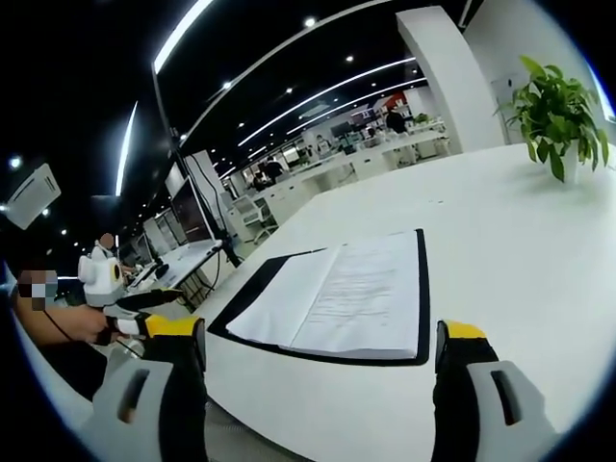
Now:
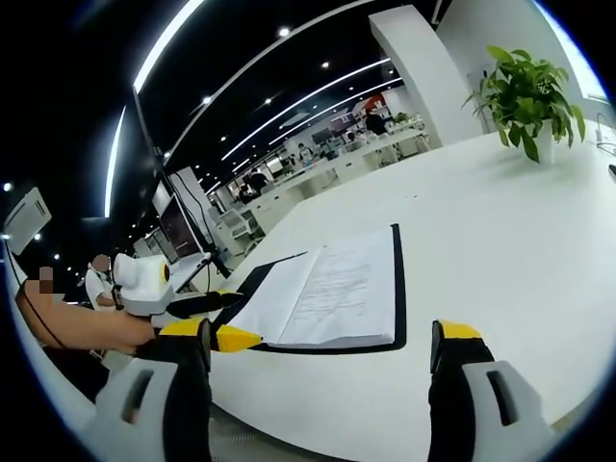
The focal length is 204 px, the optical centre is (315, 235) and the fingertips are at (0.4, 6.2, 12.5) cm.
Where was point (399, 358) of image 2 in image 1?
[420, 374]
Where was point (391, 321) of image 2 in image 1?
[415, 335]
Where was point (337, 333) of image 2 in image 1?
[358, 343]
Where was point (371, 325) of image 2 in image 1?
[395, 338]
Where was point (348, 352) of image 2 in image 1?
[367, 364]
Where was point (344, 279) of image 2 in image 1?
[365, 283]
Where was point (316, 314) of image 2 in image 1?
[334, 319]
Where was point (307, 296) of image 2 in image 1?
[325, 299]
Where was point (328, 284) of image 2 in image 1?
[348, 287]
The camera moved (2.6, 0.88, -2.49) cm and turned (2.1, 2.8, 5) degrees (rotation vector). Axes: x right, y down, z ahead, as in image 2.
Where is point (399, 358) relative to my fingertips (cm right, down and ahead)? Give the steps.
Match in image 1: (420, 374)
Lens distortion: too large to triangulate
Depth ≈ 19.1 cm
Right of the camera ≈ 9.8 cm
Down from the camera ≈ 14.4 cm
From the fingertips = (right, down, depth) - fingertips = (9.8, 14.4, 19.1) - (0.4, 6.2, 12.5) = (9.4, 8.2, 6.6) cm
Would the fingertips close on that exact spot? no
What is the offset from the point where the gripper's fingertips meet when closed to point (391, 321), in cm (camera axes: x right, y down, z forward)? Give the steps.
Match in image 1: (415, 335)
Lens distortion: too large to triangulate
Depth ≈ 23.3 cm
Right of the camera ≈ 9.7 cm
Down from the camera ≈ 11.2 cm
From the fingertips = (right, down, depth) - fingertips = (9.7, 11.2, 23.3) - (0.4, 6.2, 12.5) = (9.3, 5.0, 10.8) cm
Would the fingertips close on that exact spot? no
